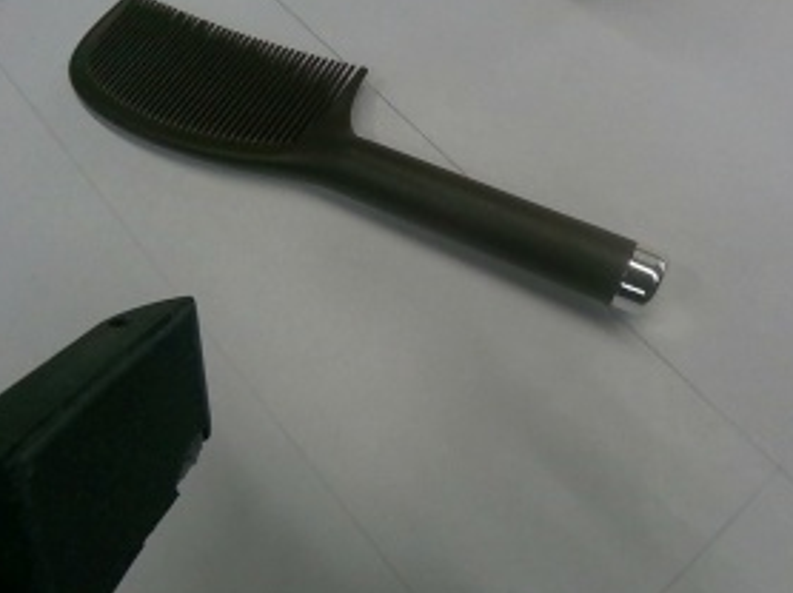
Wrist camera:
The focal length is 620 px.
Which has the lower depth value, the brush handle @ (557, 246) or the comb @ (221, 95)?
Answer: the brush handle
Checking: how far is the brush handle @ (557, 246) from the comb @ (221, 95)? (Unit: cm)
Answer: about 12.4 centimeters
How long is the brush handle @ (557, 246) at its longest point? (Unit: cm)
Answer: about 10.4 centimeters
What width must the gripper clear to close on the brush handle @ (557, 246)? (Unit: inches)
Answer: about 0.7 inches
